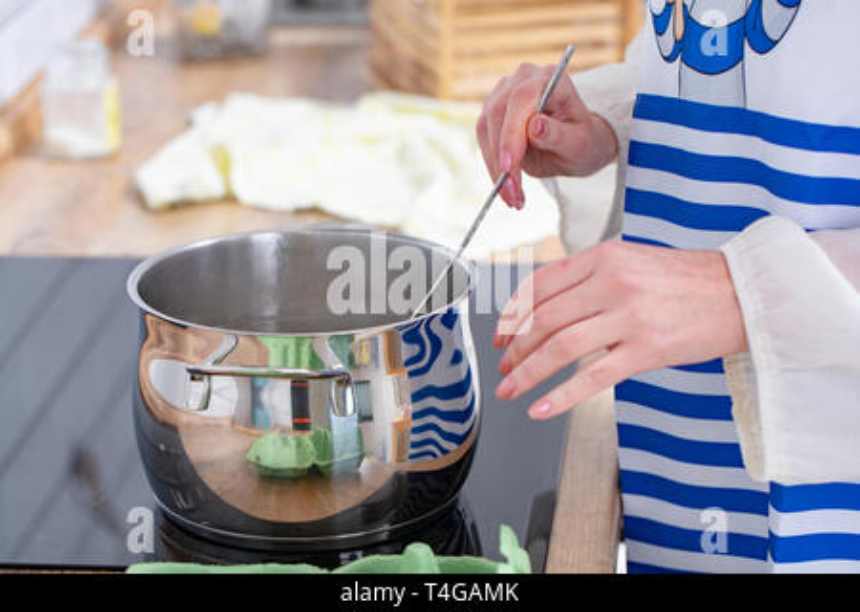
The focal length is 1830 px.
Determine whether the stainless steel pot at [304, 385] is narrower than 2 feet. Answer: Yes.
